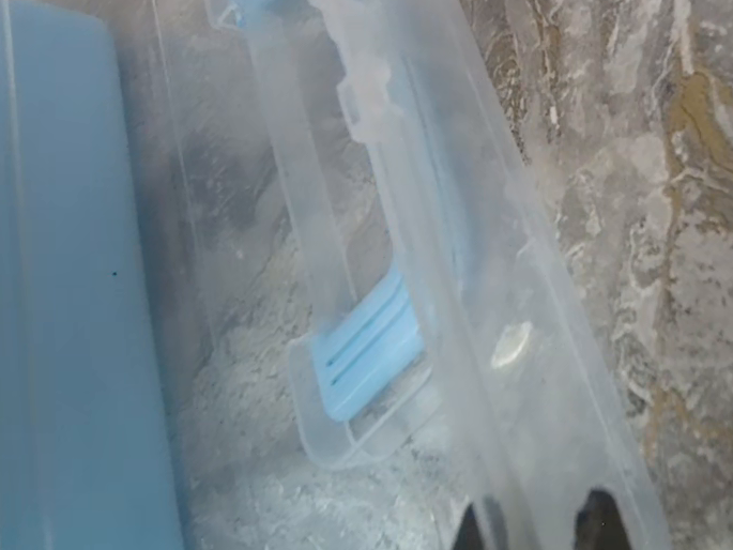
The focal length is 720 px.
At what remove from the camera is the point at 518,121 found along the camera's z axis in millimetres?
154

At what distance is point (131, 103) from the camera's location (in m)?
0.295

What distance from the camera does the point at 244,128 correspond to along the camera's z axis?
23.4 cm

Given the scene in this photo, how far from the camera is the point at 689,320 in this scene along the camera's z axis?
124 millimetres

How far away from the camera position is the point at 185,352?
0.827 feet

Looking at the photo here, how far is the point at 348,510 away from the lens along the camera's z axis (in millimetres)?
195

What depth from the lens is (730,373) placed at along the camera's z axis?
119 mm

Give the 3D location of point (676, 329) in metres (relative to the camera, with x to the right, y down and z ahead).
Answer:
(0.056, 0.009, 0.126)

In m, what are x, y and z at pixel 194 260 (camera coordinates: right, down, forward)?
(-0.053, -0.007, 0.253)

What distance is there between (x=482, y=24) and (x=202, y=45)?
0.416 ft

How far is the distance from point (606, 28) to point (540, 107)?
0.022 metres

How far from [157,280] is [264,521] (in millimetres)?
87

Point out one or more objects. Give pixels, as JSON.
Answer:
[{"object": "clear lid", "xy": [388, 122]}]

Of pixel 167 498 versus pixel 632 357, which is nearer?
pixel 632 357

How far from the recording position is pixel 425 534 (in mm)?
175
